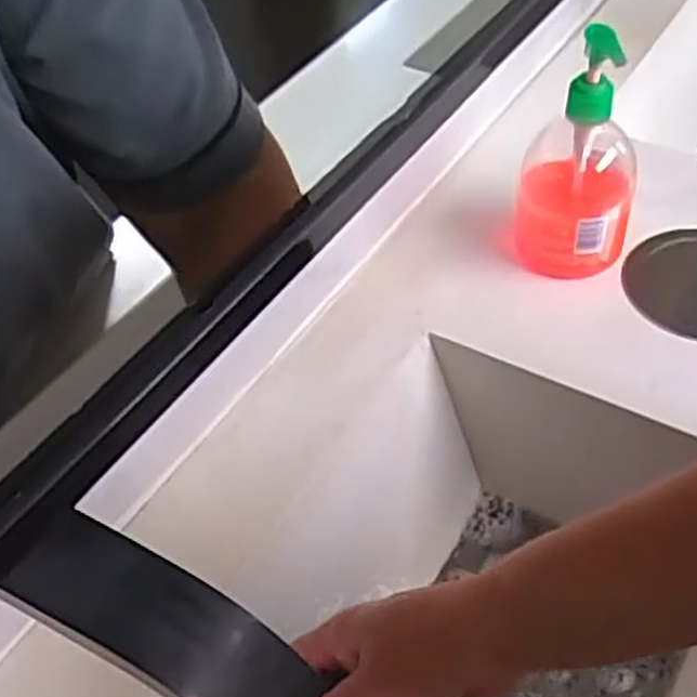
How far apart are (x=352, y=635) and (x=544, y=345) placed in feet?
0.964

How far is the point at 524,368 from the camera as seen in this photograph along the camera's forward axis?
0.580 metres

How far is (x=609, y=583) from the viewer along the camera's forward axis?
0.336 m

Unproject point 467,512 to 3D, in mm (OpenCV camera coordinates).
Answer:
(100, 138, 680)

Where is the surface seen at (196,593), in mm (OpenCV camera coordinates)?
(-55, 92, 312)

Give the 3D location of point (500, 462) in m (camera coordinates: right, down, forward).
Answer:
(0.125, 0.094, 0.667)

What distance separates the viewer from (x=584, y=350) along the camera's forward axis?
0.577 meters

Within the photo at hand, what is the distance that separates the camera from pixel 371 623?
35.4cm

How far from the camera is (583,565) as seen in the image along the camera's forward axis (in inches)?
13.32

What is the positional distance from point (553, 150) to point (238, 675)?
47.8 centimetres

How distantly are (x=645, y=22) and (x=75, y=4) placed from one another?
2.739 feet

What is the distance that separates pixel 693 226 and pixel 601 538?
413 mm

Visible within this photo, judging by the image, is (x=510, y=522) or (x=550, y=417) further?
(x=510, y=522)

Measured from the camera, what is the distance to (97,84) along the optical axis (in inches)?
16.01

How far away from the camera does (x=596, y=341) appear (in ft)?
1.922

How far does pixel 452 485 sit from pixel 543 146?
0.879 feet

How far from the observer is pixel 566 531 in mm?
343

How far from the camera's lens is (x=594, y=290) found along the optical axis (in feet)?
2.052

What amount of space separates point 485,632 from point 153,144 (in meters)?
0.271
